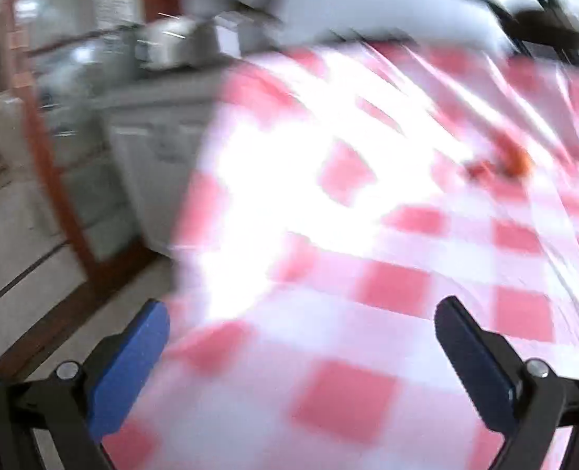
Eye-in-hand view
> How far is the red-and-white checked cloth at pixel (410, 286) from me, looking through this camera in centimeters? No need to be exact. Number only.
28
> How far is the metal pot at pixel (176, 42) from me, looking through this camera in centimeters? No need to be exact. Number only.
93
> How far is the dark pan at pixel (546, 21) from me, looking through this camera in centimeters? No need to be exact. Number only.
38
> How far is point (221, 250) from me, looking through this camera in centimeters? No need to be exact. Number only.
26
